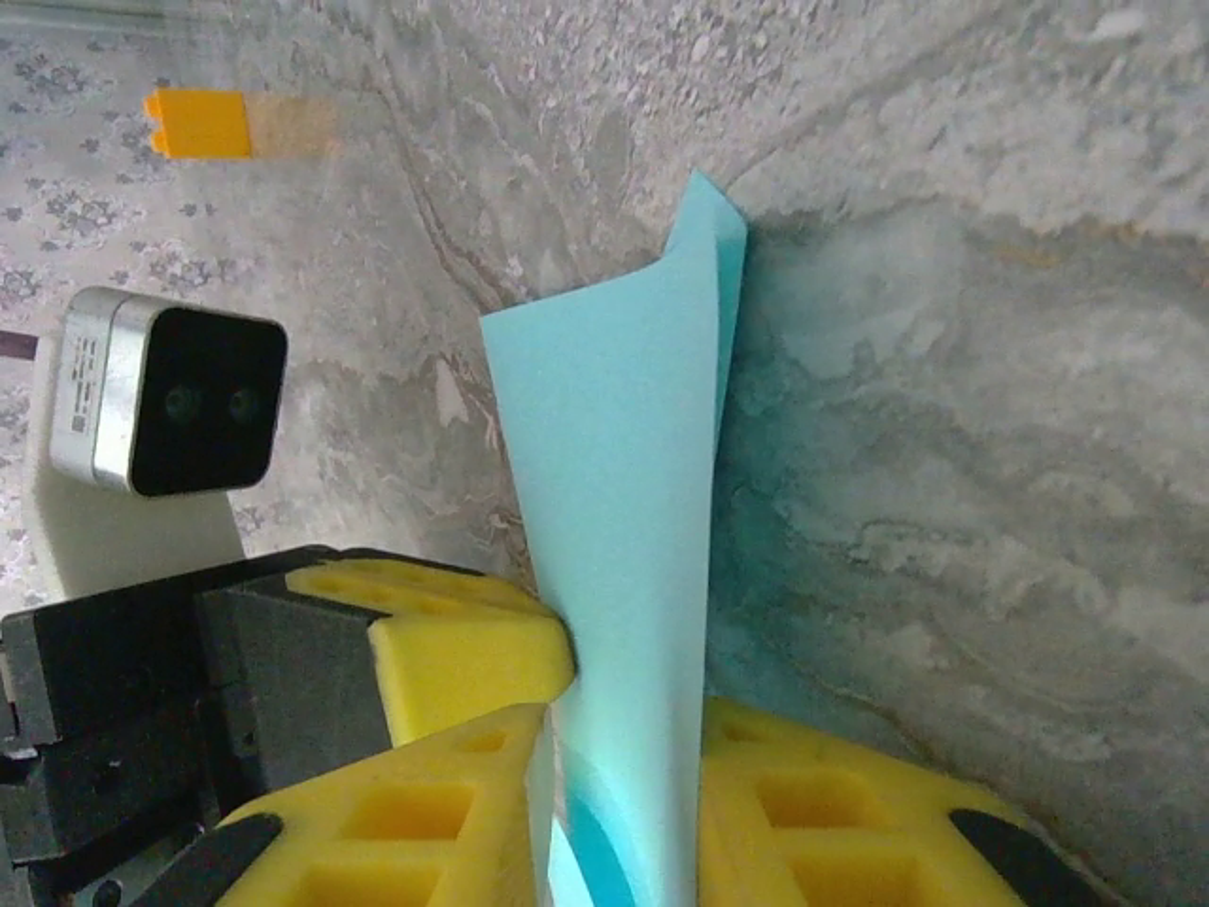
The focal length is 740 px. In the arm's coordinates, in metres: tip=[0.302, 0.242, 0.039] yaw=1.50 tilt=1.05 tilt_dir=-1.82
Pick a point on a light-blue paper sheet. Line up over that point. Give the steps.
Light-blue paper sheet: pixel (611, 369)
Going straight down, the gripper lands at: (758, 677)
Gap right in the picture: about -0.030 m
Gap up in the picture: about 0.040 m
Picture right, in the arm's axes = (cos(yaw), sin(yaw)) = (cos(1.50), sin(1.50)) = (0.071, 0.997)
Picture up, in the arm's axes = (-sin(yaw), cos(yaw)) = (-0.997, 0.071)
Move = gap right * picture right + gap up * picture up = -0.030 * (0.071, 0.997) + 0.040 * (-0.997, 0.071) = (-0.042, -0.027) m
Target = tip + move = (0.302, 0.242) + (-0.042, -0.027) = (0.260, 0.215) m
Length of the move = sqrt((-0.042)^2 + (-0.027)^2) = 0.050 m
Lined up to begin with (within 0.02 m)? 0.050 >= 0.02, so no
